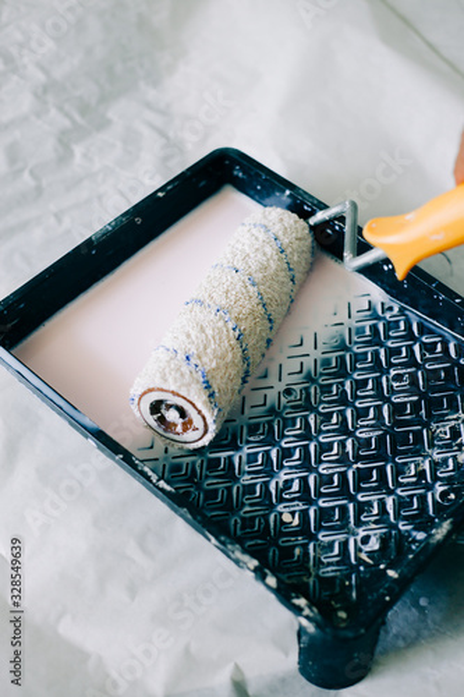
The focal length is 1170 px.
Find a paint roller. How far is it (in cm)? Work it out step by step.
Pixel: (223, 329)
Opposite edges: (159, 435), (296, 215)
Apparent size = √((296 − 159)² + (435 − 215)²) = 259 px
Actual size ≈ 19.0 cm
Distance = focal length × actual size / apparent size = 1170 × 19.0 / 259 = 85.8 cm
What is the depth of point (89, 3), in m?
1.189
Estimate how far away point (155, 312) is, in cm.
92.6
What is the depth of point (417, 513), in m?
0.815
